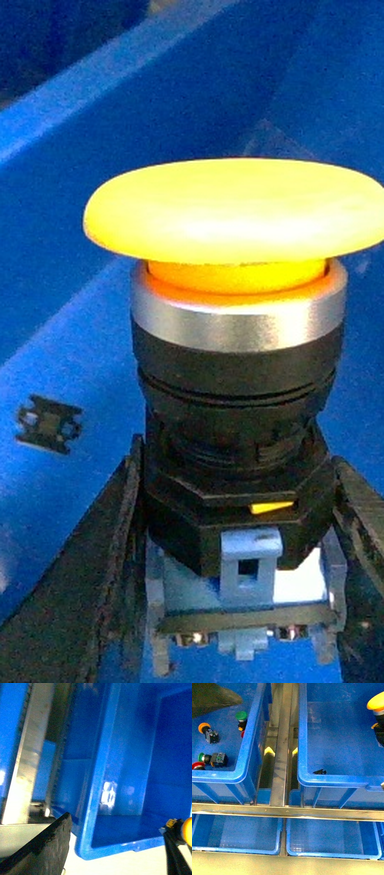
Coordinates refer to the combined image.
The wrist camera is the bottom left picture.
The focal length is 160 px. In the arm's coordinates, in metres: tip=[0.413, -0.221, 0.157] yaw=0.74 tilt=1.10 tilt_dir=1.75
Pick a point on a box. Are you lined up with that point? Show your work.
Box: pixel (112, 783)
Going straight down, the gripper lands at: (14, 825)
Gap right in the image ≈ 0.225 m
Gap up in the image ≈ 0.133 m
Image right, in the arm's axes = (cos(yaw), sin(yaw)) = (cos(0.74), sin(0.74)) = (0.738, 0.674)
Image up, in the arm's axes = (-sin(yaw), cos(yaw)) = (-0.674, 0.738)
Move = gap right · image right + gap up · image up = 0.225 · (0.738, 0.674) + 0.133 · (-0.674, 0.738) = (0.076, 0.250) m
Target = tip + move = (0.413, -0.221) + (0.076, 0.250) = (0.489, 0.029) m
Length of the move = √(0.076² + 0.250²) = 0.261 m
Lined up (within 0.02 m)? 0.261 ≥ 0.02, so no
